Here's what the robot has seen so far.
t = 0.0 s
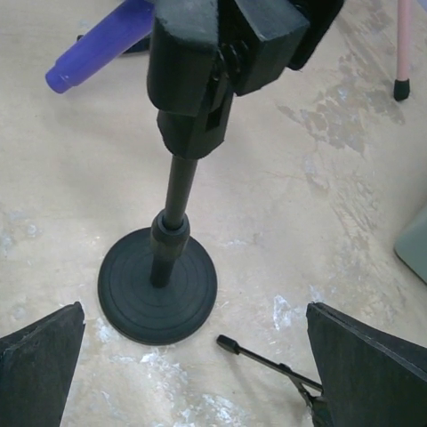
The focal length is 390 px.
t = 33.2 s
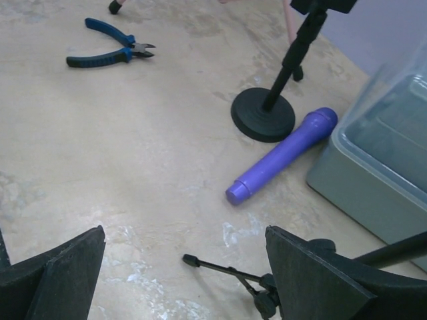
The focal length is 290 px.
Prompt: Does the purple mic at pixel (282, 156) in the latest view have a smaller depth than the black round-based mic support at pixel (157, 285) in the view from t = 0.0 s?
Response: Nope

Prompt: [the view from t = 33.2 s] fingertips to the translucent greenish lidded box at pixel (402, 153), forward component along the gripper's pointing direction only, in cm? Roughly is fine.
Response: 14 centimetres

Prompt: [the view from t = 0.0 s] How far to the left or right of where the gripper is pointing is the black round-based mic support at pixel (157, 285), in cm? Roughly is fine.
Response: Left: 3 centimetres

